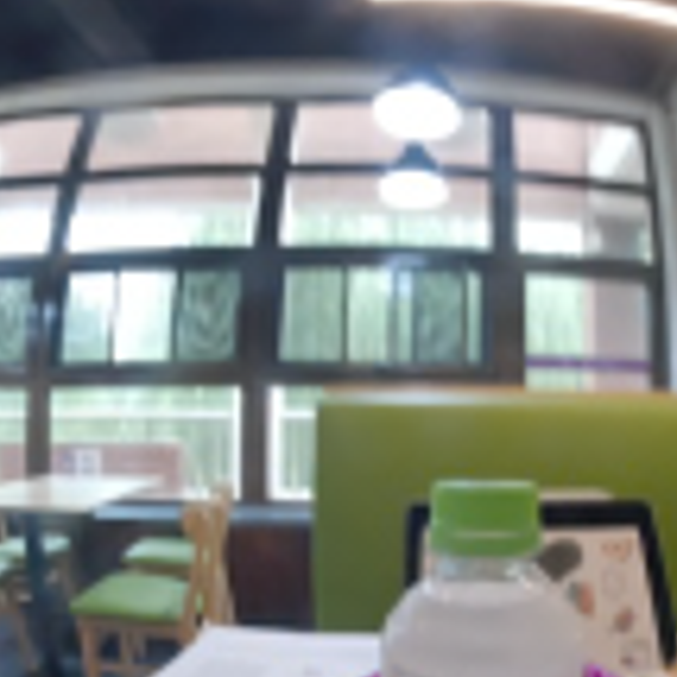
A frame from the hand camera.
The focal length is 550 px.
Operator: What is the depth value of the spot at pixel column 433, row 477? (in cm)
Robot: 101 cm
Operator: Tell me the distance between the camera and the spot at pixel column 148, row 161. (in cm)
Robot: 321 cm
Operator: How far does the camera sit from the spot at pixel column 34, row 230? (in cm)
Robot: 307 cm
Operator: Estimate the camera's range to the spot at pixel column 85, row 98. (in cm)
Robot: 313 cm
